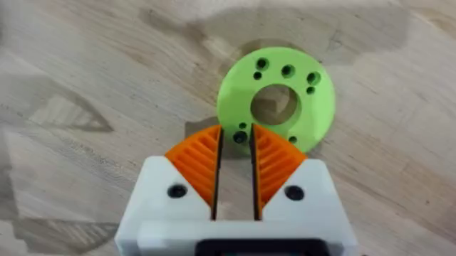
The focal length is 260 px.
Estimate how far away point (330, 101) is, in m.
0.19
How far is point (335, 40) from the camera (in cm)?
19.7
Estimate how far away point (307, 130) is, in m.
0.20
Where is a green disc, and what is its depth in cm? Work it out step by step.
Pixel: (317, 114)
Edge pixels: (217, 102), (335, 97)
Size in pixels = sqrt((335 - 217)^2 + (102 - 97)^2) = 118 px
Actual size ≈ 8.7 cm
Distance = focal length * actual size / size in pixels = 260 * 8.7 / 118 = 19.2 cm
